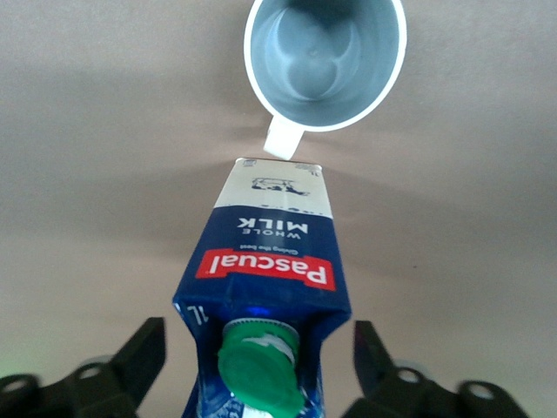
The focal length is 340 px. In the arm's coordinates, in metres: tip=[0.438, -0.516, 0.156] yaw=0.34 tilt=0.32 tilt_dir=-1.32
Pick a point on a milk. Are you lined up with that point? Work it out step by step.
Milk: pixel (269, 261)
Spot straight below the gripper: (260, 340)
Gap right in the image ≈ 0.006 m
Gap up in the image ≈ 0.048 m
Image right, in the arm's axes = (cos(yaw), sin(yaw)) = (cos(0.34), sin(0.34)) = (0.943, 0.333)
Image up, in the arm's axes = (-sin(yaw), cos(yaw)) = (-0.333, 0.943)
Move = gap right × image right + gap up × image up = 0.006 × (0.943, 0.333) + 0.048 × (-0.333, 0.943) = (-0.010, 0.047) m
Target = tip + move = (0.438, -0.516) + (-0.010, 0.047) = (0.428, -0.469) m
Length of the move = √((-0.010)² + 0.047²) = 0.048 m
Lined up (within 0.02 m)? 0.048 ≥ 0.02, so no
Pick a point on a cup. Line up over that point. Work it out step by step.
Cup: pixel (324, 61)
Spot straight below the gripper: (260, 340)
Gap right in the image ≈ 0.042 m
Gap up in the image ≈ 0.126 m
Image right, in the arm's axes = (cos(yaw), sin(yaw)) = (cos(0.34), sin(0.34)) = (0.943, 0.333)
Image up, in the arm's axes = (-sin(yaw), cos(yaw)) = (-0.333, 0.943)
Move = gap right × image right + gap up × image up = 0.042 × (0.943, 0.333) + 0.126 × (-0.333, 0.943) = (-0.002, 0.133) m
Target = tip + move = (0.438, -0.516) + (-0.002, 0.133) = (0.436, -0.383) m
Length of the move = √((-0.002)² + 0.133²) = 0.133 m
Lined up before moving (within 0.02 m)? 0.133 ≥ 0.02, so no
